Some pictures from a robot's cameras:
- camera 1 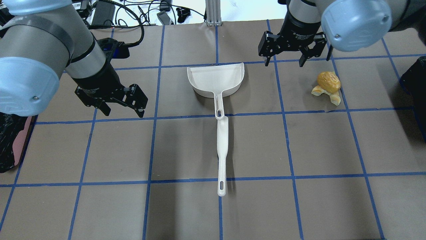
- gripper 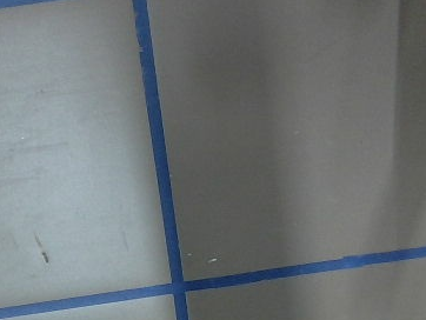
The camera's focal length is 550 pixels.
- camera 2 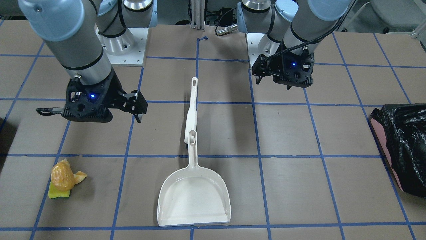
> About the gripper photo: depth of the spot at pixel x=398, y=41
16.4 inches
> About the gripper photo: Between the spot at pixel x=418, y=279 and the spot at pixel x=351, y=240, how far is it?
2.8 inches
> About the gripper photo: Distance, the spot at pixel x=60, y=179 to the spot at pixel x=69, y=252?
2.4 inches
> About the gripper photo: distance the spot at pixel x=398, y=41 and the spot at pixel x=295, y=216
5.8 inches
